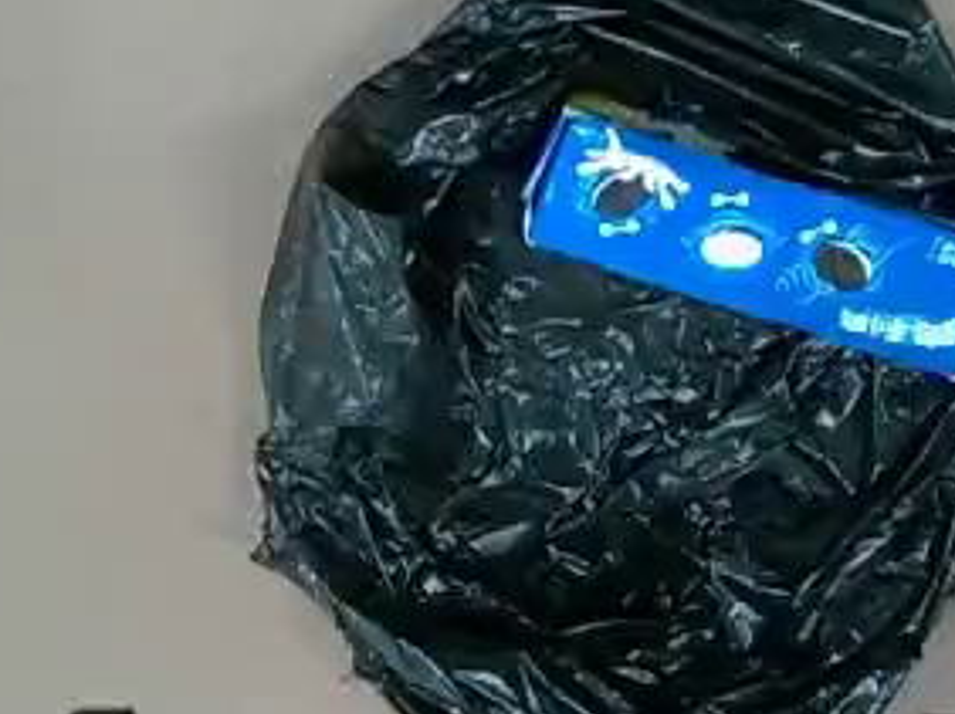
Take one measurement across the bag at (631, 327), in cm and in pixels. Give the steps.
Physical span: about 32.2 cm
Opposite edges: (384, 65), (925, 638)
Span in the image = sqrt((925 - 384)^2 + (638 - 65)^2) = 788 px
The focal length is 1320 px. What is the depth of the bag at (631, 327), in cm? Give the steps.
Distance from the camera = focal length * physical span / span in the image = 1320 * 32.2 / 788 = 53.9 cm
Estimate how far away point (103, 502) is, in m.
0.581
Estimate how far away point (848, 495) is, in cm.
57.2
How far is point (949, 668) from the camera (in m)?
0.610
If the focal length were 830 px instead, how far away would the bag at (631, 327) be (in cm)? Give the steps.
Distance from the camera = focal length * physical span / span in the image = 830 * 32.2 / 788 = 33.9 cm
